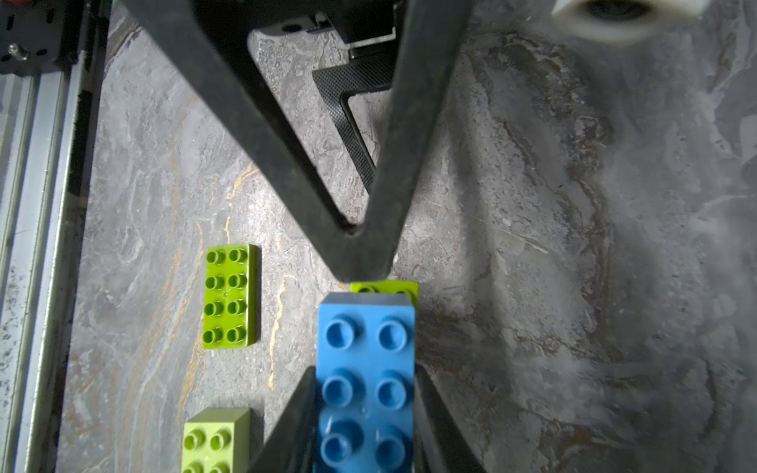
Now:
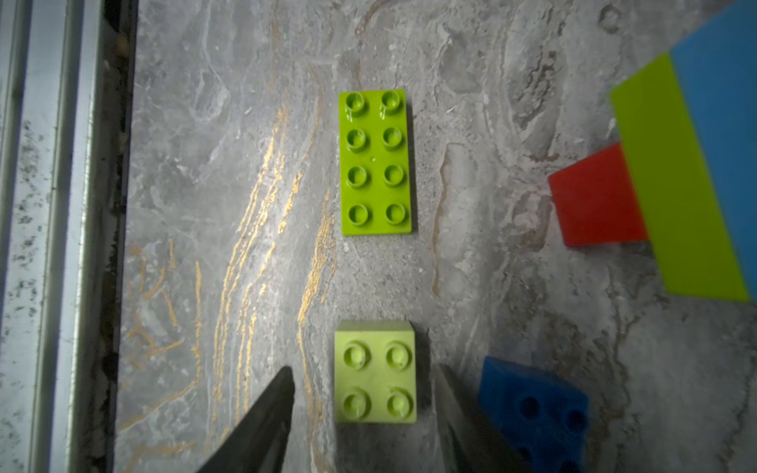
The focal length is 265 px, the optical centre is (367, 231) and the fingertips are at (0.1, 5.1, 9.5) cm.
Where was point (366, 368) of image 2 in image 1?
[202, 449]
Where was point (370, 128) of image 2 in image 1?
[224, 272]
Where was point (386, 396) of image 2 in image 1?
[210, 470]
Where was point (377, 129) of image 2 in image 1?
[228, 274]
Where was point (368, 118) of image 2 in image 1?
[223, 265]
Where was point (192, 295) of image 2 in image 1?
[110, 389]
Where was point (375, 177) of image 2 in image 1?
[225, 308]
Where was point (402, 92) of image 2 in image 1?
[245, 246]
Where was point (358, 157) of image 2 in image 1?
[216, 293]
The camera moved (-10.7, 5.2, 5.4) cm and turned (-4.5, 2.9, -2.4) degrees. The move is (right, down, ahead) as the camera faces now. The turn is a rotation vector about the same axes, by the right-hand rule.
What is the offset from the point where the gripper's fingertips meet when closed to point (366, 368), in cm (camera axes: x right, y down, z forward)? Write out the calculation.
Same point in image 1: (202, 449)
Lens distortion: small
Without the rotation = (202, 449) rotated by (4.5, -2.9, 2.4) degrees = (185, 416)
Disparity in x = 185 - 366 = -181 px
Pixels from centre = 185 - 367 = -182 px
Depth = (focal length * move right - pixels from centre * move ahead) / disparity = (265 * (-10.7) - (-182) * 5.4) / (-181) = (-2835.5 - (-982.8)) / (-181) = -1852.7 / (-181) = 10.2 cm
Right of the camera: about 0.0 cm
Down from the camera: about 5.0 cm
Offset = (right, down, depth) - fingertips = (0.0, 5.0, 10.2) - (0.1, 5.1, 9.5) = (-0.1, -0.1, 0.7) cm
Between the fingers? maybe
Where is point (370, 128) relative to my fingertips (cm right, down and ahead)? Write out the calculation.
Same point in image 1: (224, 272)
Lens distortion: small
Without the rotation = (224, 272) rotated by (4.5, -2.9, 2.4) degrees = (206, 245)
Disparity in x = 206 - 370 = -164 px
Pixels from centre = 206 - 367 = -161 px
Depth = (focal length * move right - pixels from centre * move ahead) / disparity = (265 * (-10.7) - (-161) * 5.4) / (-164) = (-2835.5 - (-869.4)) / (-164) = -1966.1 / (-164) = 12.0 cm
Right of the camera: about 0.1 cm
Down from the camera: about -4.4 cm
Offset = (right, down, depth) - fingertips = (0.1, -4.4, 12.0) - (0.1, 5.1, 9.5) = (0.0, -9.5, 2.5) cm
Between the fingers? no
